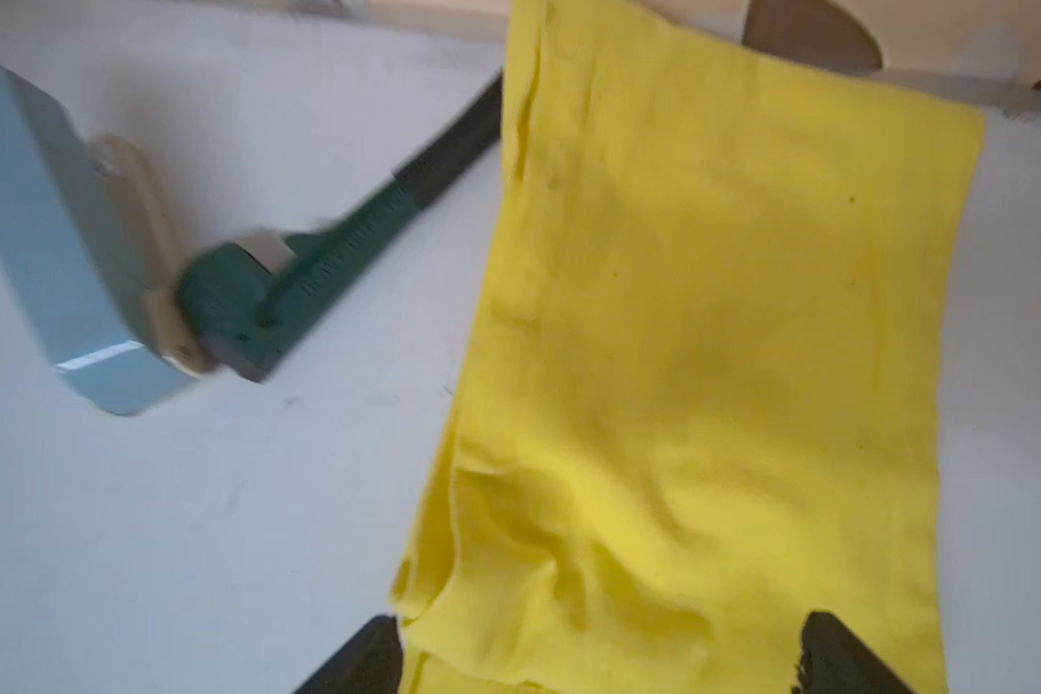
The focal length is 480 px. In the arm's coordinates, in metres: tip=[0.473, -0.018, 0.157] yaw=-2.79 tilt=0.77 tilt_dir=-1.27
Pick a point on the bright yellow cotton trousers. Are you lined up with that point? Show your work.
Bright yellow cotton trousers: pixel (681, 486)
Where the gripper would land if lowered straight down: (580, 585)
Offset right in the picture ≈ 0.043 m
Offset up in the picture ≈ 0.040 m
Picture right, in the arm's axes = (cos(yaw), sin(yaw)) = (cos(-2.79), sin(-2.79)) = (-0.939, -0.344)
Picture up, in the arm's axes = (-sin(yaw), cos(yaw)) = (0.344, -0.939)
Move = offset right · picture right + offset up · picture up = 0.043 · (-0.939, -0.344) + 0.040 · (0.344, -0.939) = (-0.027, -0.052) m
Target = tip + move = (0.473, -0.018) + (-0.027, -0.052) = (0.446, -0.070) m
Distance to move = √((-0.027)² + (-0.052)²) = 0.059 m
Lined up (within 0.02 m)? 0.059 ≥ 0.02, so no
